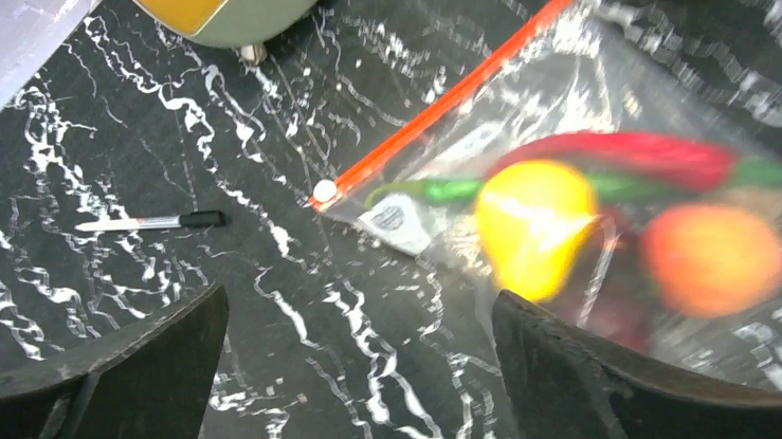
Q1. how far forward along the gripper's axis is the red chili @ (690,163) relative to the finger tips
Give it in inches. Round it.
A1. Around 6in

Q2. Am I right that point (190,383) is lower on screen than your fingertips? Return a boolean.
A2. True

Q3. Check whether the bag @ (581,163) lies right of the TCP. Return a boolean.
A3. True

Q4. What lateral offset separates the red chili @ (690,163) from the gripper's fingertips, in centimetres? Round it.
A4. Right: 22cm

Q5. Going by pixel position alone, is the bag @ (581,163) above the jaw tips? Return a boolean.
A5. True

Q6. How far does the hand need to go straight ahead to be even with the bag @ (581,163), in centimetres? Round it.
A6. Around 17cm

